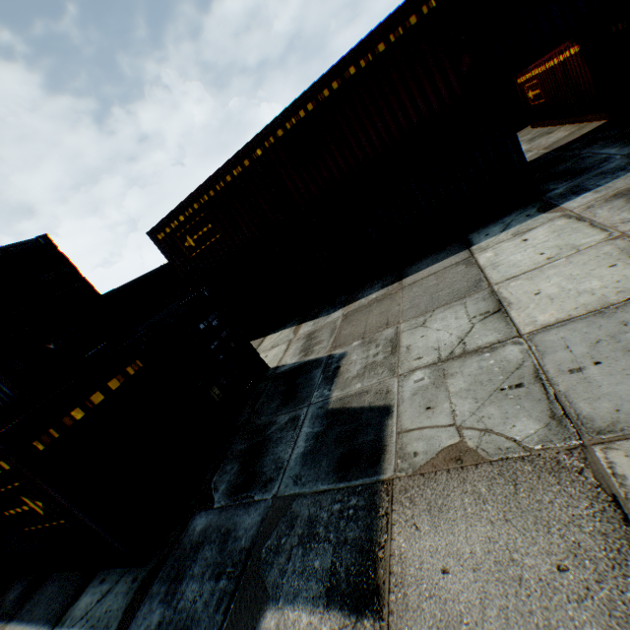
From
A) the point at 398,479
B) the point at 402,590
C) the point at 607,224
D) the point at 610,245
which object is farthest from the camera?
the point at 607,224

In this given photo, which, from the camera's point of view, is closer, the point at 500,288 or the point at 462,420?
the point at 462,420

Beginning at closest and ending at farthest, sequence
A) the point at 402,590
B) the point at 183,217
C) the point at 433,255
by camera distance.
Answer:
the point at 402,590, the point at 433,255, the point at 183,217

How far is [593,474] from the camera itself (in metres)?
2.75

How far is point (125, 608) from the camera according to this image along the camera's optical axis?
180 inches

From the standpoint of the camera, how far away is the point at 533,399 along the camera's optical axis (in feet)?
12.1

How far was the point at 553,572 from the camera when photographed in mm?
2379

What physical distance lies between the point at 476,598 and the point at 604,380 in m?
2.56

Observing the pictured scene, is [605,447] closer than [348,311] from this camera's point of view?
Yes

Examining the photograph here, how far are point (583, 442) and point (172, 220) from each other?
1341 cm

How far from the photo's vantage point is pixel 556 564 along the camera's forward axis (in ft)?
7.89

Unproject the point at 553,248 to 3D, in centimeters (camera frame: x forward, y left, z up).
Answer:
(614, -465, 130)

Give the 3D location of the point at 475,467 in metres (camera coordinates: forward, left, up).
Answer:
(3.39, -1.73, -1.64)

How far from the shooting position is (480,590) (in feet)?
8.30

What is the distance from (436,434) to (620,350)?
7.42ft

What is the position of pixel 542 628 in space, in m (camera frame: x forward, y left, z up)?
(2.18, -1.58, -2.17)

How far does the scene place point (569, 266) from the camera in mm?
5395

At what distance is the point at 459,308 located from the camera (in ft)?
20.6

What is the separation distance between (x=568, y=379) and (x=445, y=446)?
160cm

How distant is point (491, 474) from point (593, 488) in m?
0.80

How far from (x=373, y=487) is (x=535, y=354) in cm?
276

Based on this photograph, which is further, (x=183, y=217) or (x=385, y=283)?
(x=183, y=217)

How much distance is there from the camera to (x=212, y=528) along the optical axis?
497 cm
